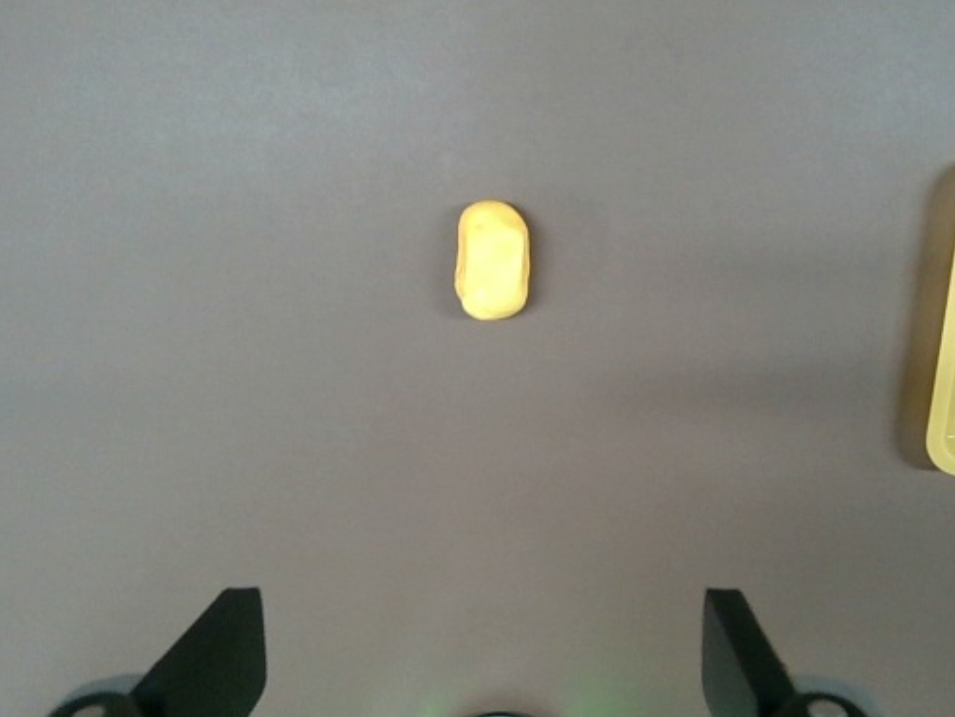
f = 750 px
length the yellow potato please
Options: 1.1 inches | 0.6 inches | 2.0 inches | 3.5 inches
3.5 inches
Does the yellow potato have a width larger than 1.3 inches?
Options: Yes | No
Yes
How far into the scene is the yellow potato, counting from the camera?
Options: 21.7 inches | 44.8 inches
21.7 inches
